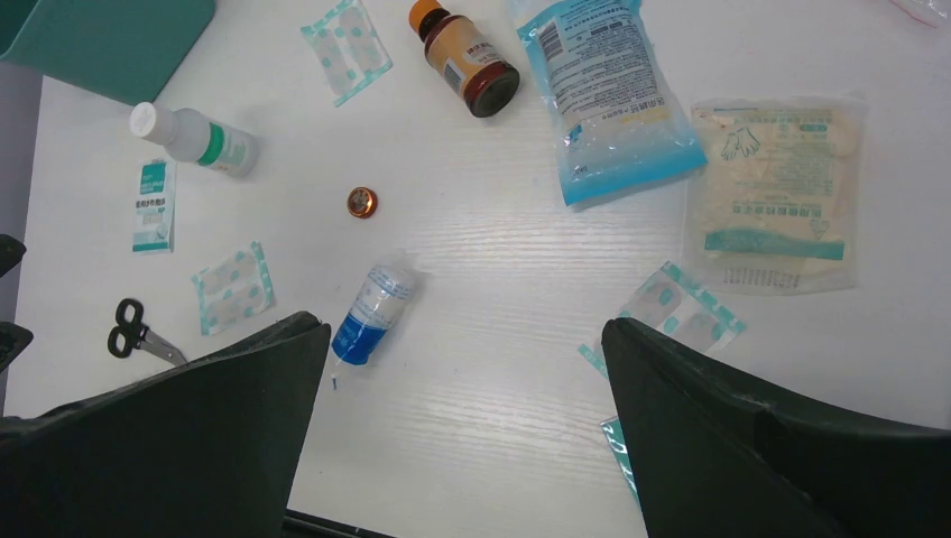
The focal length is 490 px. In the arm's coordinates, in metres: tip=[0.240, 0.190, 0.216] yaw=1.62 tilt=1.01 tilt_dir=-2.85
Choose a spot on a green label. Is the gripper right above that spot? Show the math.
Green label: pixel (215, 142)
Where the gripper would land: (573, 317)
Error right in the picture ≈ -0.293 m
Error up in the picture ≈ 0.147 m
Picture right, in the arm's axes = (cos(yaw), sin(yaw)) = (cos(1.62), sin(1.62)) = (-0.049, 0.999)
Picture up, in the arm's axes = (-sin(yaw), cos(yaw)) = (-0.999, -0.049)
Move = error right * picture right + error up * picture up = -0.293 * (-0.049, 0.999) + 0.147 * (-0.999, -0.049) = (-0.132, -0.300) m
Goal = tip + move = (0.240, 0.190) + (-0.132, -0.300) = (0.108, -0.110) m
Distance to move = sqrt((-0.132)^2 + (-0.300)^2) = 0.328 m
Lined up (within 0.02 m)? 0.328 >= 0.02, so no
